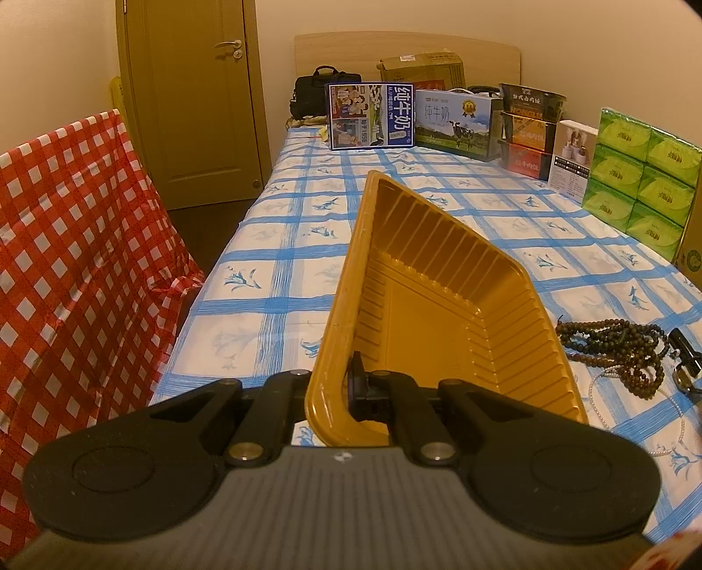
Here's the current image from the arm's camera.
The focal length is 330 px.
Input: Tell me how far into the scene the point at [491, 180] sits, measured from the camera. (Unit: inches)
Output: 28.4 in
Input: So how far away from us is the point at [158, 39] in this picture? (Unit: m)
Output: 1.329 m
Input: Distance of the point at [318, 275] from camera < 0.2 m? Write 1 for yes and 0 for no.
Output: 0
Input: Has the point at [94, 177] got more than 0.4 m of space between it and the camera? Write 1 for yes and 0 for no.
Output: 1
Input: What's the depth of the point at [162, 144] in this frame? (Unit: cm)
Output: 171.0 cm
